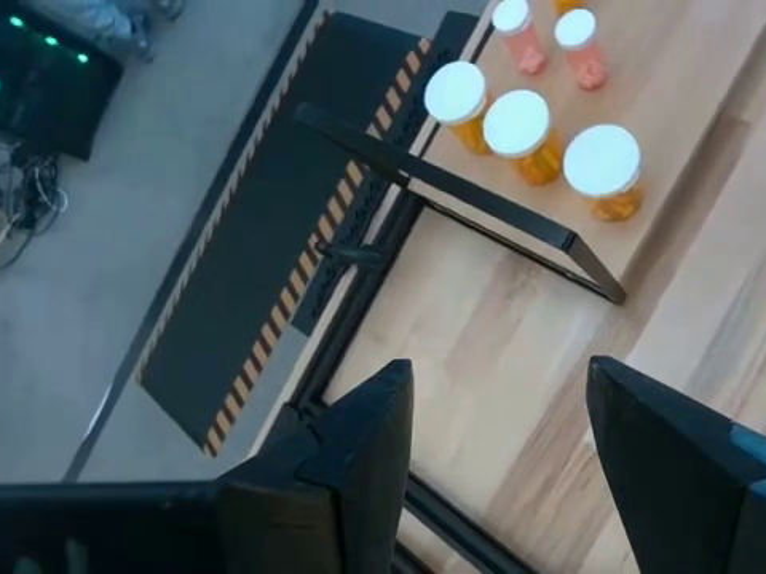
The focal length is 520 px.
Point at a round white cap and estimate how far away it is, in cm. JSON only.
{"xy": [604, 153], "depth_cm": 31.1}
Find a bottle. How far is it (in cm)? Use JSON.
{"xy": [522, 141], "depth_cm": 33.5}
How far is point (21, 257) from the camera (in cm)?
229.3
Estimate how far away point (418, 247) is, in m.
0.483
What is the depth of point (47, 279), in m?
2.193
